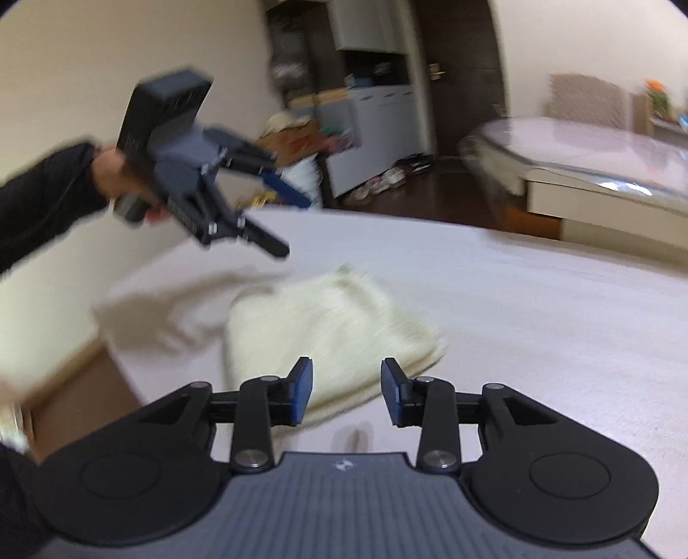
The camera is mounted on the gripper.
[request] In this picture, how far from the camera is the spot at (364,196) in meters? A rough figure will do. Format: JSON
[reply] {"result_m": 2.44}
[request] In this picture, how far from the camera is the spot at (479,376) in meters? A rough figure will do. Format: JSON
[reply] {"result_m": 0.20}
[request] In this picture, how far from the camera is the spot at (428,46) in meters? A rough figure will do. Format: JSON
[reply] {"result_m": 2.58}
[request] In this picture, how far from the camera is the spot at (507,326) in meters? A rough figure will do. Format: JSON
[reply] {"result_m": 0.24}
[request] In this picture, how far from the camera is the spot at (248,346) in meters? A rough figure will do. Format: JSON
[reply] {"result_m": 0.23}
